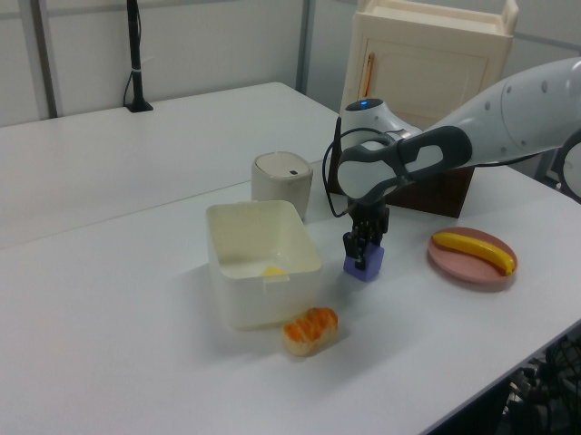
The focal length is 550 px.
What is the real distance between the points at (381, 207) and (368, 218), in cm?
3.5
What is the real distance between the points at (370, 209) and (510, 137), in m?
0.382
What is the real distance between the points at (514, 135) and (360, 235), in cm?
43.9
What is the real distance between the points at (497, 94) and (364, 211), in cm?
39.7
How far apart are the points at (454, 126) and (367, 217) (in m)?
0.350
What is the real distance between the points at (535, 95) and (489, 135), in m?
0.079
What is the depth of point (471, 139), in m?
0.746
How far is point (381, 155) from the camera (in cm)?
84.3
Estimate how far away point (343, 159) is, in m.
0.905
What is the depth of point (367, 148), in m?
0.897
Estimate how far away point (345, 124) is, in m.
0.988
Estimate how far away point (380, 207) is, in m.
1.073
